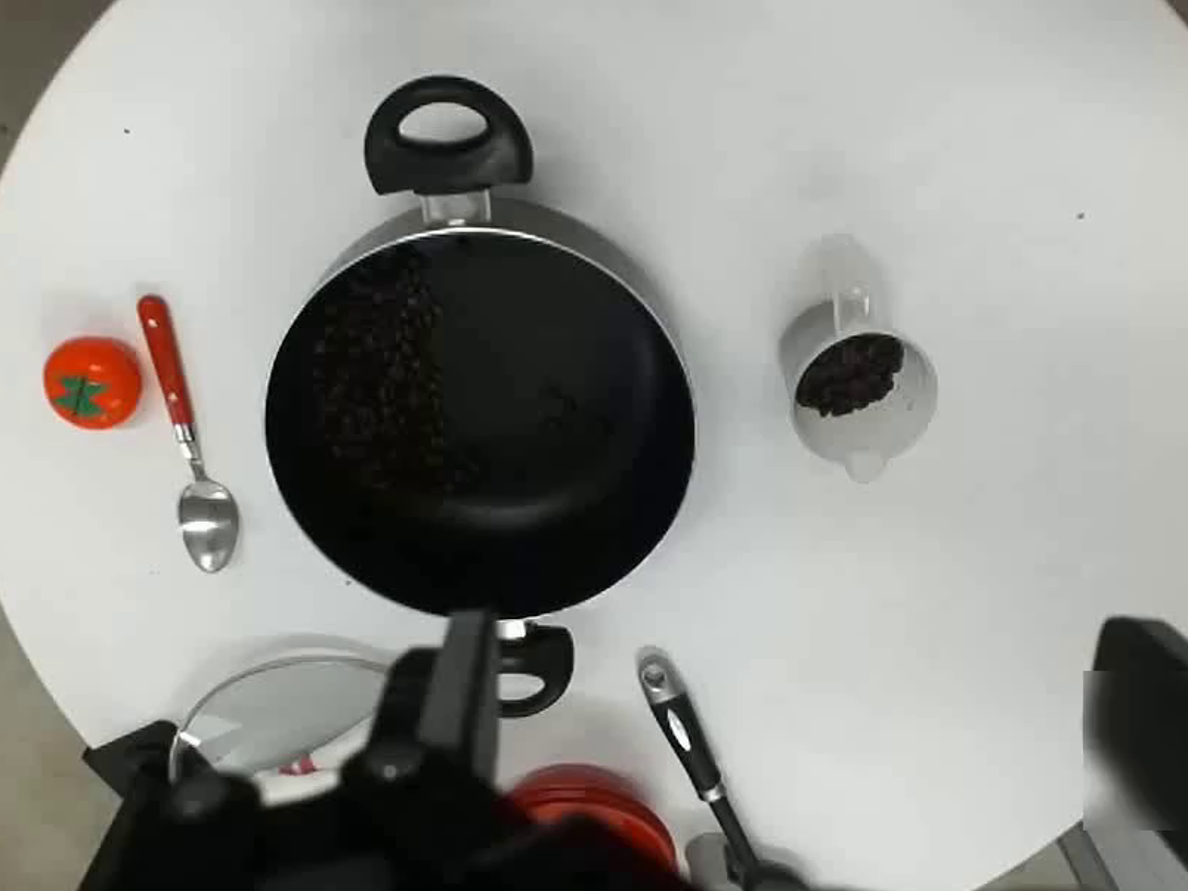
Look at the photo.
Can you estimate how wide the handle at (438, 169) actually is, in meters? 0.055 m
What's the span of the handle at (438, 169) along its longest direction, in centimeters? 8.0 cm
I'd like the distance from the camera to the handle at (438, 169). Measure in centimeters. 53.8 cm
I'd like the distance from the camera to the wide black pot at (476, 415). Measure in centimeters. 72.0 cm
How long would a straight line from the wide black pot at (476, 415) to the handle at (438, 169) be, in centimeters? 21.0 cm
